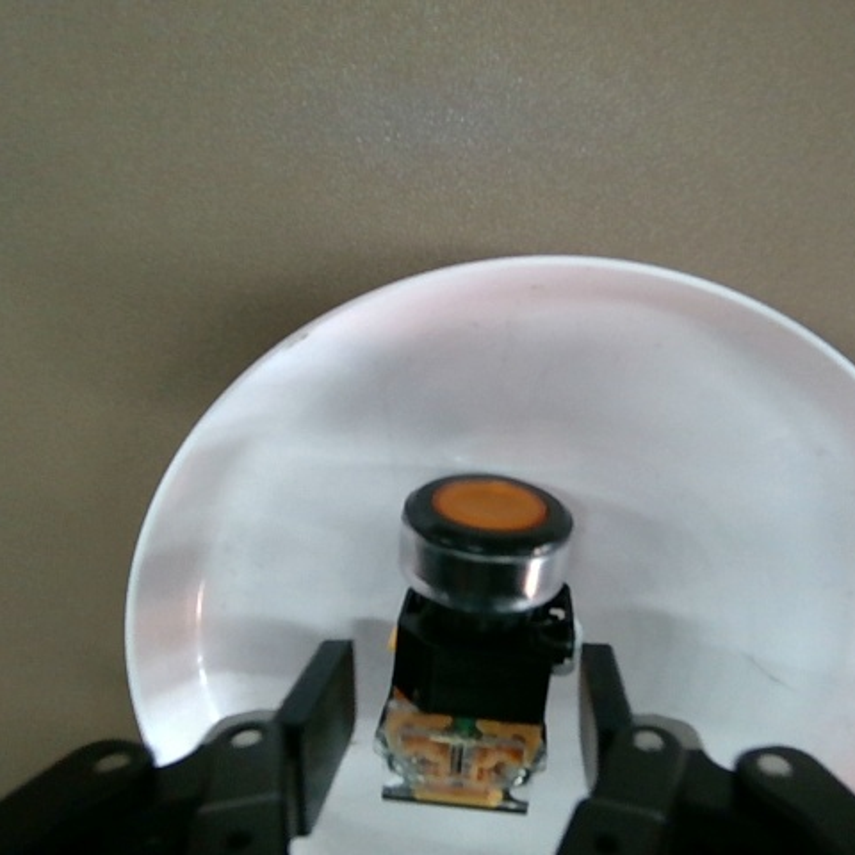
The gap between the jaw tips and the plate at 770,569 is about 7.6 centimetres.
